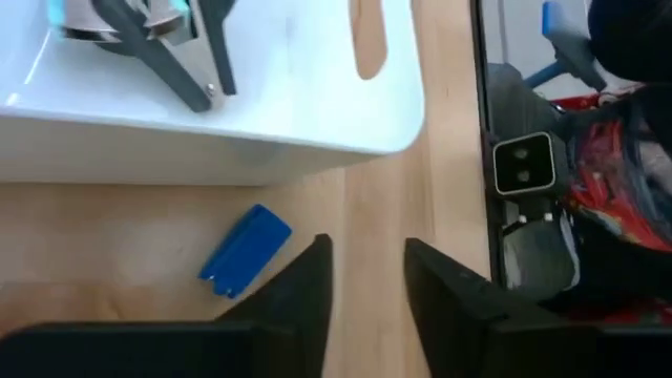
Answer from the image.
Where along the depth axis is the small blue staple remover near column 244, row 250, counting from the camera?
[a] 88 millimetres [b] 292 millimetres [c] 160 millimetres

c

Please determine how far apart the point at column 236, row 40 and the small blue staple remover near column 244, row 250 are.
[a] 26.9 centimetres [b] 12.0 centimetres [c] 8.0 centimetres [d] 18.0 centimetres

b

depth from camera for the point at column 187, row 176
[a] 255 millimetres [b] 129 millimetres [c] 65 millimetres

b

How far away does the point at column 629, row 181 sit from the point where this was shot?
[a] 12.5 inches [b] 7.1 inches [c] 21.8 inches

c

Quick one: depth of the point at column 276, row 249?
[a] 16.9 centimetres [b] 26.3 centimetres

a

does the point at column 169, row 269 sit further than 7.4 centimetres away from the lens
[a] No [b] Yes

b

